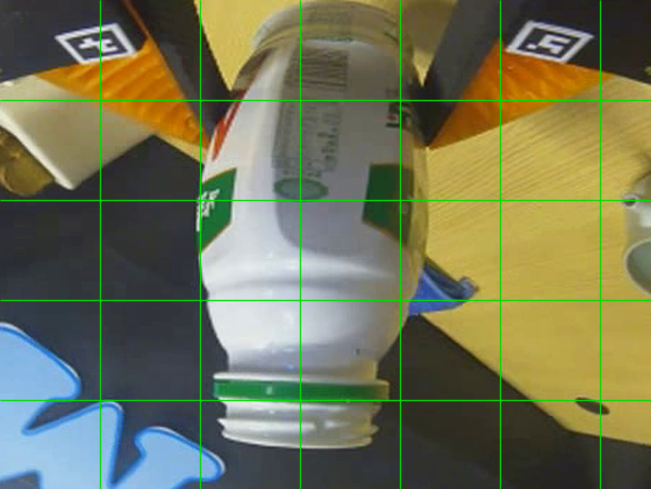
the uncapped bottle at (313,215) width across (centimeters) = 5.6
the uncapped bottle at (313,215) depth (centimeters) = 9.8
